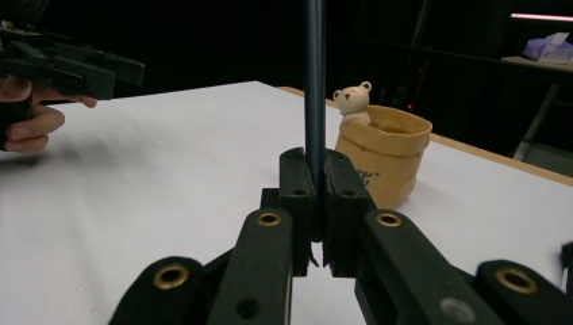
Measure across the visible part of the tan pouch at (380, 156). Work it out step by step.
Physical size ≈ 7.3 cm
Edge pixels: (336, 142), (417, 168)
Size in pixels = √((417 - 336)² + (168 - 142)²) = 85 px
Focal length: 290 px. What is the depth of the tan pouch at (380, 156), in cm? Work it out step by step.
Depth = focal length · physical size / size in pixels = 290 · 7.3 / 85 = 24.9 cm
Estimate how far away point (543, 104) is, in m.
1.270
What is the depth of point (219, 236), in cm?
22.6
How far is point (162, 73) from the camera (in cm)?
118.5
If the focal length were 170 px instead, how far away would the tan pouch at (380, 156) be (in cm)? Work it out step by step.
Depth = focal length · physical size / size in pixels = 170 · 7.3 / 85 = 14.6 cm
